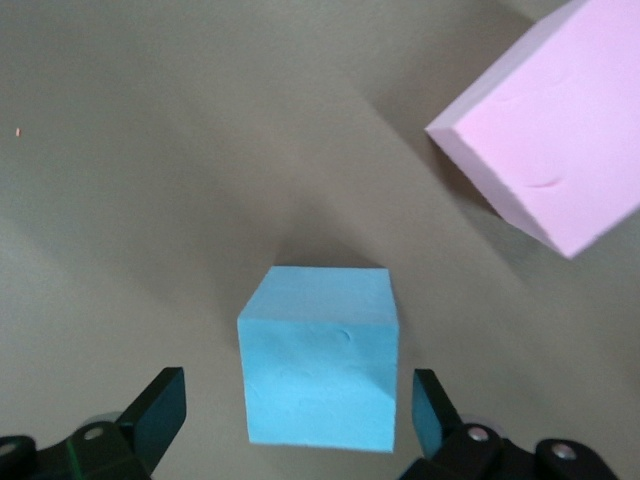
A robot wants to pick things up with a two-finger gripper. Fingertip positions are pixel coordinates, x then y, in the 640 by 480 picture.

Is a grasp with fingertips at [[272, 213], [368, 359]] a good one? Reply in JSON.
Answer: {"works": false, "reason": "finger_hits_object"}

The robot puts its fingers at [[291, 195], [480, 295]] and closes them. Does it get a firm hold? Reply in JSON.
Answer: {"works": false, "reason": "slips"}

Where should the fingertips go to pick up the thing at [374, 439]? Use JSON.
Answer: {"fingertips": [[236, 296], [407, 390]]}

